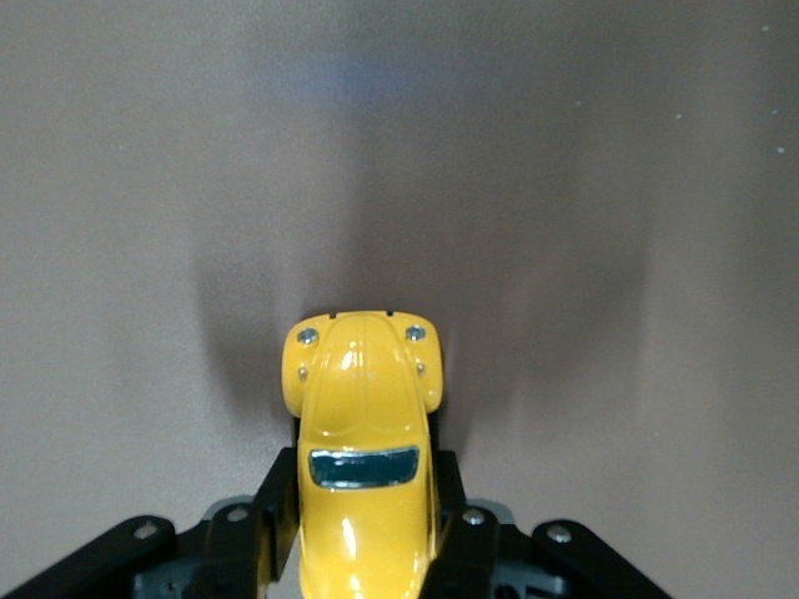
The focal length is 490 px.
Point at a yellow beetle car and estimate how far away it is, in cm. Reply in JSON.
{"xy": [362, 371], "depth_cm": 13.5}
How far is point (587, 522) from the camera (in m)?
0.174
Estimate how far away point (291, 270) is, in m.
0.152
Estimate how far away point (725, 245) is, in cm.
15.8
